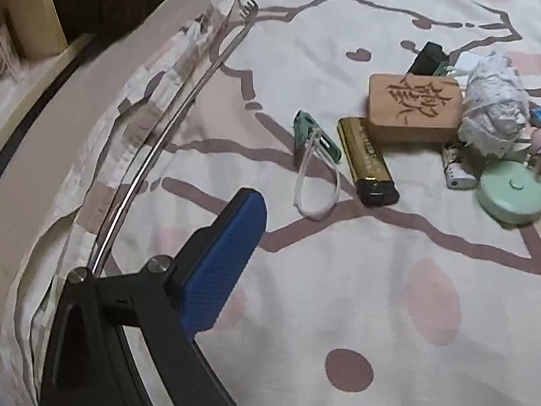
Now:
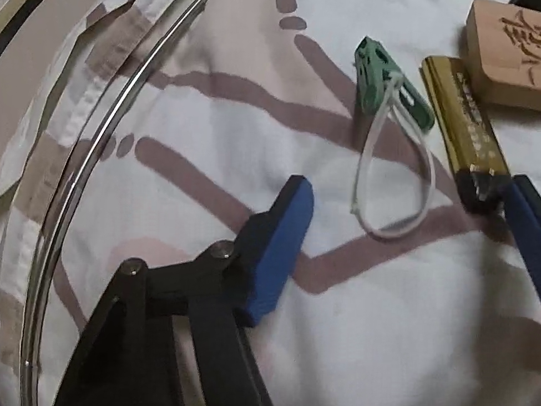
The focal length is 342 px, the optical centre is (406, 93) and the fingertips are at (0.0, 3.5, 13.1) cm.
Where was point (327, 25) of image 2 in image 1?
[275, 106]
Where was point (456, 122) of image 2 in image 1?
[357, 154]
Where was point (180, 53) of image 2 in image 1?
[183, 131]
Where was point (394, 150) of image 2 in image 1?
[318, 172]
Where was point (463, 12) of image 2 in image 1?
[367, 86]
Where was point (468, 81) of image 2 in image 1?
[366, 130]
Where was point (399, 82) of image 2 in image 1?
[318, 134]
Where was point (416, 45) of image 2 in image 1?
[335, 112]
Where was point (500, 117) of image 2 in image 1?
[391, 149]
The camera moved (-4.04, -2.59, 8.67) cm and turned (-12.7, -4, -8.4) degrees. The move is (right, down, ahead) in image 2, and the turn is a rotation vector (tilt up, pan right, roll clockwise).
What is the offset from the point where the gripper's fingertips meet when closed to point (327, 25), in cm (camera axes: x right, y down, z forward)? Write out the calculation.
Match in image 1: (275, 106)
Lens distortion: too large to triangulate
Depth ≈ 16.6 cm
Right of the camera ≈ -4.0 cm
Down from the camera ≈ -3.4 cm
Offset = (right, down, depth) - fingertips = (-4.0, -3.4, 16.6) - (0.0, 3.5, 13.1) = (-4.0, -6.9, 3.5) cm
Would the fingertips close on that exact spot? no
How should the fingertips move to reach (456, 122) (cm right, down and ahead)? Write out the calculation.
Match in image 1: (357, 154)
Lens distortion: small
Without the rotation = (357, 154) rotated by (12.7, 4, 8.4) degrees = (379, 72)
Disparity in x = 379 - 456 = -77 px
Pixels from centre = 379 - 406 = -27 px
Depth = (focal length · move right - pixels from centre · move ahead) / disparity = (342 · (-4.04) - (-27) · 8.67) / (-77) = (-1381.68 - (-234.09)) / (-77) = -1147.59 / (-77) = 14.9 cm
Right of the camera = (x - centre x) · depth / focal length = (456 - 406) · 14.9 / 342 = 2.2 cm
Down from the camera = (y - centre y) · depth / focal length = (122 - 93) · 14.9 / 342 = 1.3 cm
Offset = (right, down, depth) - fingertips = (2.2, 1.3, 14.9) - (0.0, 3.5, 13.1) = (2.2, -2.2, 1.8) cm
Would the fingertips close on that exact spot? no
